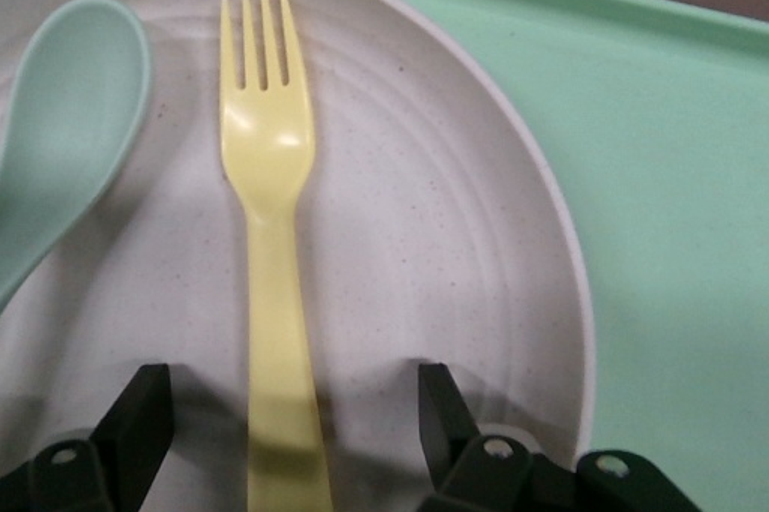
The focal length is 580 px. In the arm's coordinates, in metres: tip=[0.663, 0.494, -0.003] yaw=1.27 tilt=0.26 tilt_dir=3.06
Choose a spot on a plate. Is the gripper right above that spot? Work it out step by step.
Plate: pixel (440, 254)
Where the gripper would land: (294, 386)
Offset right in the picture ≈ 0.041 m
Offset up in the picture ≈ 0.037 m
Picture right, in the arm's axes = (cos(yaw), sin(yaw)) = (cos(1.27), sin(1.27)) = (0.296, 0.955)
Picture up, in the arm's axes = (-sin(yaw), cos(yaw)) = (-0.955, 0.296)
Move = offset right × picture right + offset up × picture up = 0.041 × (0.296, 0.955) + 0.037 × (-0.955, 0.296) = (-0.023, 0.050) m
Goal = tip + move = (0.663, 0.494) + (-0.023, 0.050) = (0.640, 0.544) m
Length of the move = √((-0.023)² + 0.050²) = 0.055 m
Lined up (within 0.02 m)? 0.055 ≥ 0.02, so no
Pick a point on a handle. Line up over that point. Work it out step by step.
Handle: pixel (290, 499)
Where the gripper would land: (294, 386)
Offset right in the picture ≈ 0.001 m
Offset up in the picture ≈ -0.022 m
Picture right, in the arm's axes = (cos(yaw), sin(yaw)) = (cos(1.27), sin(1.27)) = (0.296, 0.955)
Picture up, in the arm's axes = (-sin(yaw), cos(yaw)) = (-0.955, 0.296)
Move = offset right × picture right + offset up × picture up = 0.001 × (0.296, 0.955) + (-0.022) × (-0.955, 0.296) = (0.021, -0.006) m
Goal = tip + move = (0.663, 0.494) + (0.021, -0.006) = (0.684, 0.488) m
Length of the move = √(0.021² + (-0.006)²) = 0.022 m
Already lined up (within 0.02 m)? 0.022 ≥ 0.02, so no
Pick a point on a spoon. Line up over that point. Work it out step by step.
Spoon: pixel (80, 93)
Where the gripper would land: (294, 386)
Offset right in the picture ≈ -0.053 m
Offset up in the picture ≈ 0.080 m
Picture right, in the arm's axes = (cos(yaw), sin(yaw)) = (cos(1.27), sin(1.27)) = (0.296, 0.955)
Picture up, in the arm's axes = (-sin(yaw), cos(yaw)) = (-0.955, 0.296)
Move = offset right × picture right + offset up × picture up = -0.053 × (0.296, 0.955) + 0.080 × (-0.955, 0.296) = (-0.092, -0.027) m
Goal = tip + move = (0.663, 0.494) + (-0.092, -0.027) = (0.571, 0.467) m
Length of the move = √((-0.092)² + (-0.027)²) = 0.096 m
Already lined up (within 0.02 m)? 0.096 ≥ 0.02, so no
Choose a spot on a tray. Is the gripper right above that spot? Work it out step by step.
Tray: pixel (664, 108)
Where the gripper would land: (294, 386)
Offset right in the picture ≈ 0.107 m
Offset up in the picture ≈ 0.077 m
Picture right, in the arm's axes = (cos(yaw), sin(yaw)) = (cos(1.27), sin(1.27)) = (0.296, 0.955)
Picture up, in the arm's axes = (-sin(yaw), cos(yaw)) = (-0.955, 0.296)
Move = offset right × picture right + offset up × picture up = 0.107 × (0.296, 0.955) + 0.077 × (-0.955, 0.296) = (-0.042, 0.125) m
Goal = tip + move = (0.663, 0.494) + (-0.042, 0.125) = (0.621, 0.619) m
Length of the move = √((-0.042)² + 0.125²) = 0.132 m
Lined up (within 0.02 m)? 0.132 ≥ 0.02, so no
